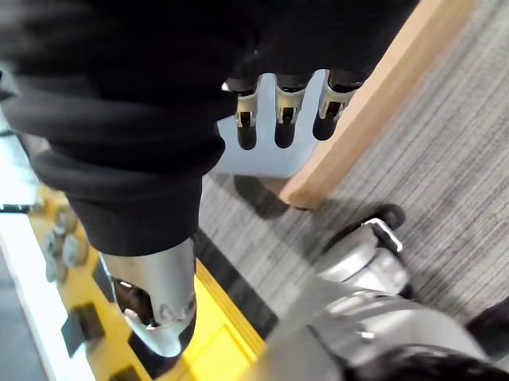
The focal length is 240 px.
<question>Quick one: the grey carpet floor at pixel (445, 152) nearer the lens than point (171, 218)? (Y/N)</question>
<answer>N</answer>
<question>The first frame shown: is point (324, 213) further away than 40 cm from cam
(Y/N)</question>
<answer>Y</answer>
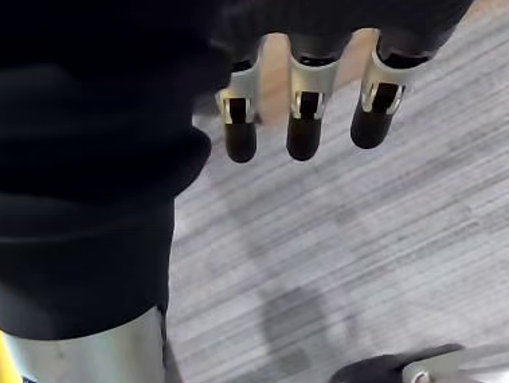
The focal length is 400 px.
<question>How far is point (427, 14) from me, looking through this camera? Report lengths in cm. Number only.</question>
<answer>8.1</answer>
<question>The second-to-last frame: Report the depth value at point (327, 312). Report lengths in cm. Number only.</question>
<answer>20.9</answer>
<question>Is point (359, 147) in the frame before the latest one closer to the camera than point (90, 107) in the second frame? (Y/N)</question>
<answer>N</answer>
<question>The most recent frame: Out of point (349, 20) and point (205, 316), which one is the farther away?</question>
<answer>point (205, 316)</answer>
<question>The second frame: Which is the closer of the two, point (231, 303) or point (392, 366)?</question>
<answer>point (392, 366)</answer>
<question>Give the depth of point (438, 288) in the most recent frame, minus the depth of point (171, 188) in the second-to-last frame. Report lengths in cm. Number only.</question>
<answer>48.7</answer>
